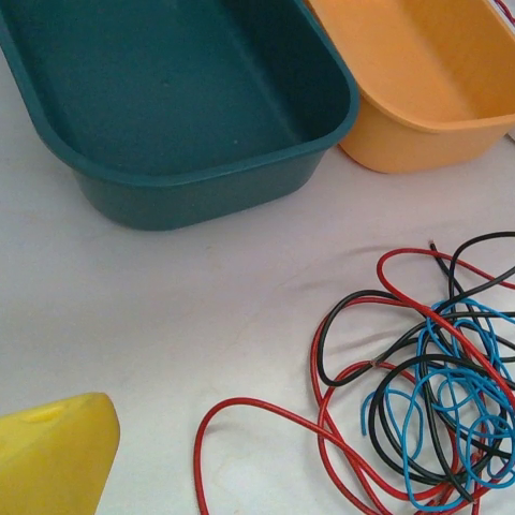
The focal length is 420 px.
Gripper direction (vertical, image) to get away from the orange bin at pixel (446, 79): down.
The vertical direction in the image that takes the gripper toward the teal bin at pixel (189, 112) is up.
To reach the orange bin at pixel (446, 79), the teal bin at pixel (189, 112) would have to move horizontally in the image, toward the right.
